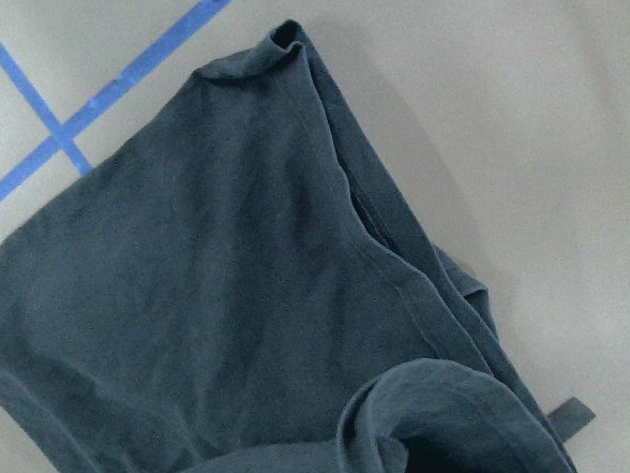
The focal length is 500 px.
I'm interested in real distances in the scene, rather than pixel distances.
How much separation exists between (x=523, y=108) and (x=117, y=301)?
0.834 ft

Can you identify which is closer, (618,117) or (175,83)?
(618,117)

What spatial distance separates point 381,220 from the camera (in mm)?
255

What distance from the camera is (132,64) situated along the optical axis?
0.886 feet

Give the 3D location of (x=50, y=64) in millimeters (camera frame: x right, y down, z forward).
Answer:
(-149, -97, 281)

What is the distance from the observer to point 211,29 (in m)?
0.255

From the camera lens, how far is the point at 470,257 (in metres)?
0.262

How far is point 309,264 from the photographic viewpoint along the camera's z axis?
27.3cm

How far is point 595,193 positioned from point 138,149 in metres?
0.238

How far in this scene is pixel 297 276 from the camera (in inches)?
10.90

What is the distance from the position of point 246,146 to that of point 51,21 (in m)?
0.131

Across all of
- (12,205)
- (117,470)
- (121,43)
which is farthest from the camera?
(117,470)

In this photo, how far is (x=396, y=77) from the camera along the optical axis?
242mm

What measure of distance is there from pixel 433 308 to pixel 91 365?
22.6cm

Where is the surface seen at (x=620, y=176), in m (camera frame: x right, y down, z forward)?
(0.145, -0.028, 0.234)

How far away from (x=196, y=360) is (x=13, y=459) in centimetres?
22.3

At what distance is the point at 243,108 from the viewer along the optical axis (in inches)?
9.94

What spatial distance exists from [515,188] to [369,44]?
0.332ft

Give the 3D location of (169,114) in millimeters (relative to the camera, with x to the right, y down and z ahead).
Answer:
(-77, -65, 265)

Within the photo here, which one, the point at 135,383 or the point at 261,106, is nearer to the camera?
the point at 261,106

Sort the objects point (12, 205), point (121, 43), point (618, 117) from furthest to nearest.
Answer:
1. point (12, 205)
2. point (121, 43)
3. point (618, 117)

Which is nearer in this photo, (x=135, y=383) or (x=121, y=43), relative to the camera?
(x=121, y=43)

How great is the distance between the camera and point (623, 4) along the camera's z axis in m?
0.213
